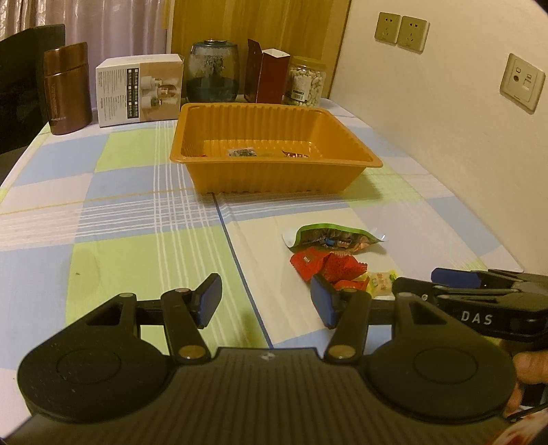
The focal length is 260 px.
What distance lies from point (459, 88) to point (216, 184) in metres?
0.506

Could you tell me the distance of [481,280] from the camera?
0.541 feet

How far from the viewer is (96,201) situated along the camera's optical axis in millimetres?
277

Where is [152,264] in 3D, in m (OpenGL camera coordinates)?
(-0.111, -0.046, -0.228)

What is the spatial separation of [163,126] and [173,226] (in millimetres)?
289

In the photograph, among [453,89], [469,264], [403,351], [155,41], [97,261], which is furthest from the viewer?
[155,41]

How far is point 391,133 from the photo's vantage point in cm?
57.2

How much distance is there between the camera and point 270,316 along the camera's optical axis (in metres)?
0.208

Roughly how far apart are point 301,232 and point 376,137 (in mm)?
466

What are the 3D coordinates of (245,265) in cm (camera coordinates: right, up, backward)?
(-2.1, -4.8, -24.7)

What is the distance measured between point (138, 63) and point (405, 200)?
54.5 cm

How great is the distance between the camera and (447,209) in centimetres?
38.2

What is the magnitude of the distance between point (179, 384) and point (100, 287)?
0.201 metres

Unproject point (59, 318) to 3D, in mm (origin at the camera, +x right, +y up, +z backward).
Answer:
(-185, -91, -157)

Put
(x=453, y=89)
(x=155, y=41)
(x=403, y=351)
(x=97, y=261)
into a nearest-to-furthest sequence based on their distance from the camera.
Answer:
1. (x=403, y=351)
2. (x=97, y=261)
3. (x=453, y=89)
4. (x=155, y=41)

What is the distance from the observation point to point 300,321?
207 millimetres

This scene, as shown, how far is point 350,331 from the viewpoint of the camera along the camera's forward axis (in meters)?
0.070

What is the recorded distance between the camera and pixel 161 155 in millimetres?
379

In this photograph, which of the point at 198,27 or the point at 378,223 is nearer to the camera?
the point at 378,223

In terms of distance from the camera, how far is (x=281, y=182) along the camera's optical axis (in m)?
0.321

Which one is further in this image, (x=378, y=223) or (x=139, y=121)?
(x=139, y=121)

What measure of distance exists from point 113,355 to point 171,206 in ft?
0.849

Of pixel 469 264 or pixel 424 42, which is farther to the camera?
pixel 424 42
